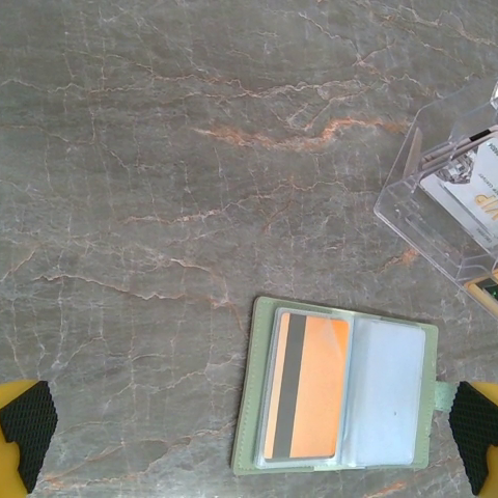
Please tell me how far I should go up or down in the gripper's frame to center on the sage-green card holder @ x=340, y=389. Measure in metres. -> down: 0.126
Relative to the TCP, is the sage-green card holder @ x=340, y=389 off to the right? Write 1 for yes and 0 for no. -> 1
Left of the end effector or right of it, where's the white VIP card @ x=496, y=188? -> right
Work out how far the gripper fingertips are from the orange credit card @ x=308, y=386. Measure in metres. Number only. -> 0.174
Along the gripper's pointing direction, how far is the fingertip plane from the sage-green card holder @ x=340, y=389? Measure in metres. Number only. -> 0.132
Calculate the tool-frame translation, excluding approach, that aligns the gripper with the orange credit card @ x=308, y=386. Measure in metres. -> right: 0.036 and down: 0.117
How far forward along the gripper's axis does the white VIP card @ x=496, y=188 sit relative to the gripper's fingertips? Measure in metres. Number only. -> 0.202
